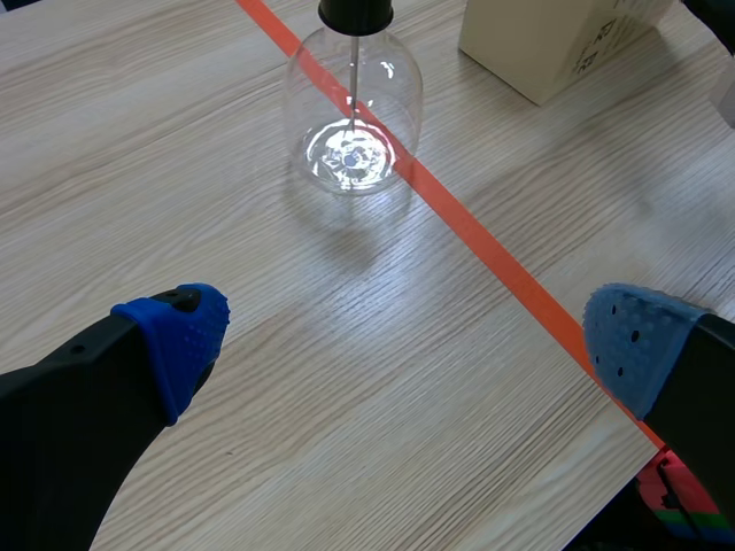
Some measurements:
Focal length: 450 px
1. Estimate depth: the point at [346, 118]. (in cm)
Looks like 27 centimetres.
2. Depth reading at the point at [326, 271] (cm)?
Maybe 30 centimetres.
3. is the camera less than 10 centimetres away from the point at [399, 432]
No
4. Find the real distance, not the image one, between the point at [626, 32] and the point at [326, 271]. (in cm)
It's about 33 centimetres.
5. Less than 50 centimetres between the lens and the point at [264, 528]?
Yes
6. Report the depth value at the point at [626, 32]. (in cm)
Somewhere near 38 centimetres.
7. depth from camera for the point at [329, 145]
(in cm)
About 29 centimetres from the camera.
8. How far away does the point at [286, 371] sit from the point where this was shot (cm)?
I'd say 27 centimetres.
